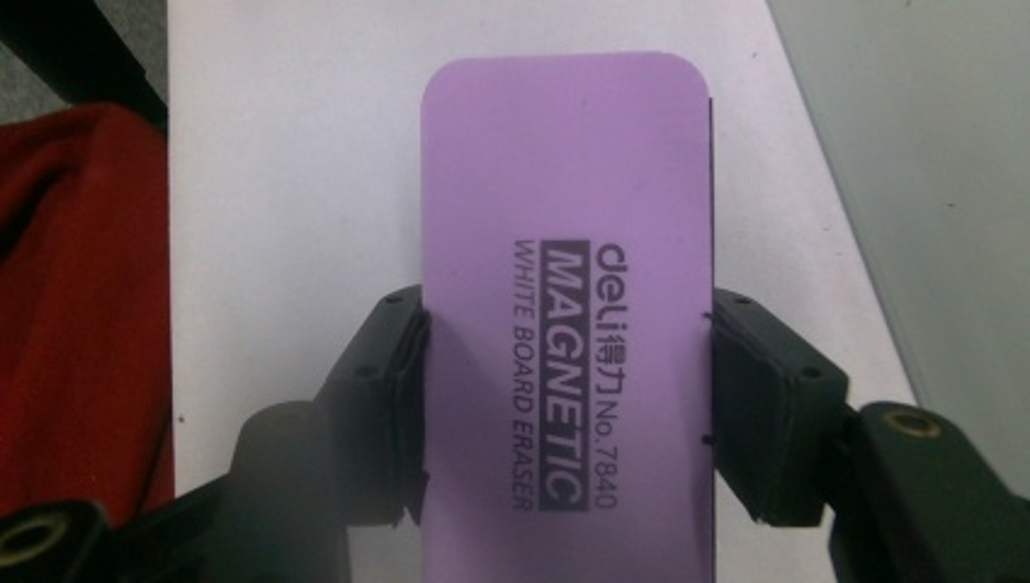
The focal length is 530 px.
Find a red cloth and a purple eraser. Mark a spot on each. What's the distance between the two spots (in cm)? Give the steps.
Red cloth: at (83, 159), depth ≈ 26.0 cm
Purple eraser: at (567, 139), depth ≈ 8.1 cm
Difference across the image ≈ 22.6 cm
Depth difference = 26.0 - 8.1 = 17.9 cm
Distance = sqrt(difference across the image^2 + depth difference^2) = sqrt(22.6^2 + 17.9^2) = 28.8 cm
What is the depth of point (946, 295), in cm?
12.9
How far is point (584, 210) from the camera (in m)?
0.080
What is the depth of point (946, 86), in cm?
12.6
